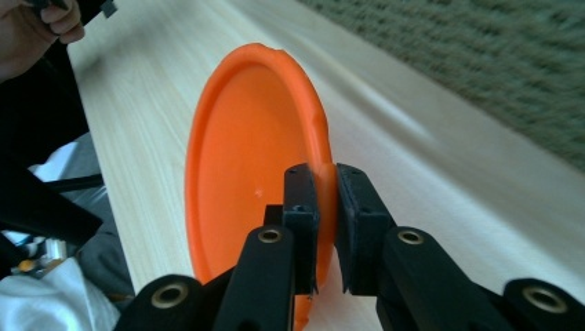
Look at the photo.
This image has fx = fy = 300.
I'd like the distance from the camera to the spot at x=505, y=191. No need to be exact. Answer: Around 0.15 meters
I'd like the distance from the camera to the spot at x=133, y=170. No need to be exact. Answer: Around 0.27 meters
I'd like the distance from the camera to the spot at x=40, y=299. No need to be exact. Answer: Around 0.30 meters
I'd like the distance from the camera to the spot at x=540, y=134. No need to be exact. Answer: Around 0.15 meters
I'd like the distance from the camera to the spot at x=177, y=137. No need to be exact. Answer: Around 0.27 meters
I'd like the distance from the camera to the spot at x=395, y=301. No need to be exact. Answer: Around 0.07 meters
